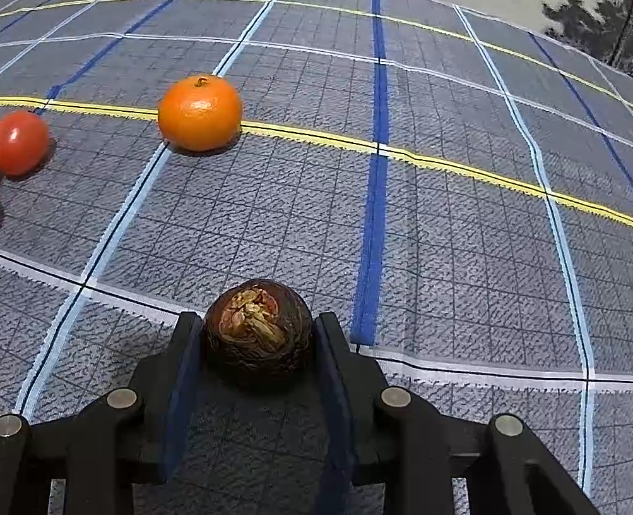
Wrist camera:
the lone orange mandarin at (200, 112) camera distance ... 0.157 m
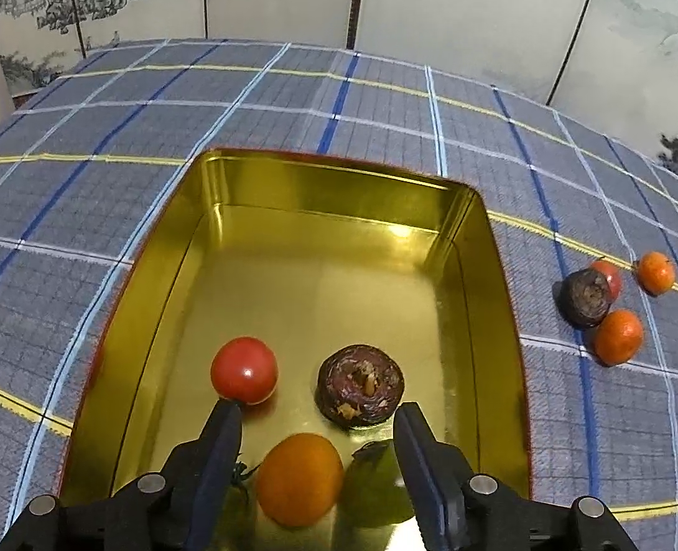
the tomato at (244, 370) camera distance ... 0.157 m
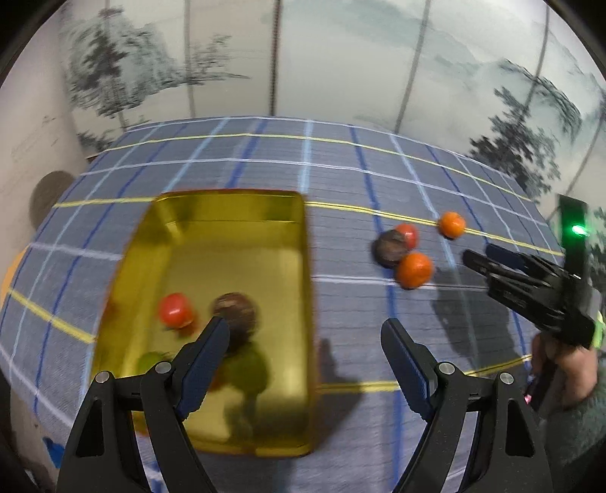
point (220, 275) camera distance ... 0.225 m
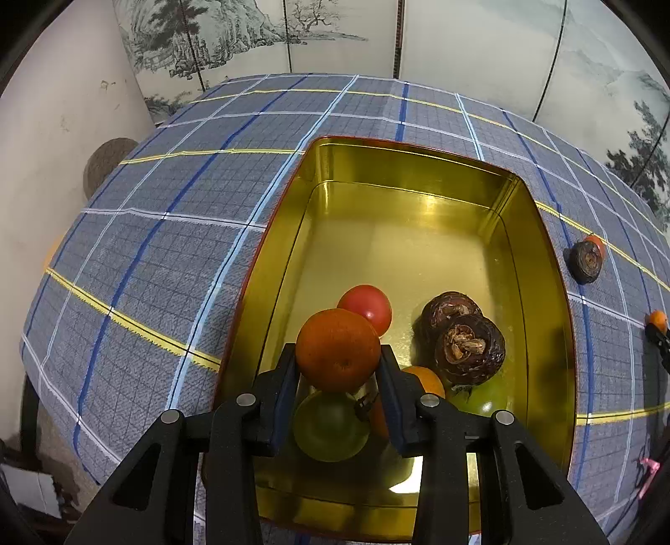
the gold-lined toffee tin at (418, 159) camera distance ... 0.178 m
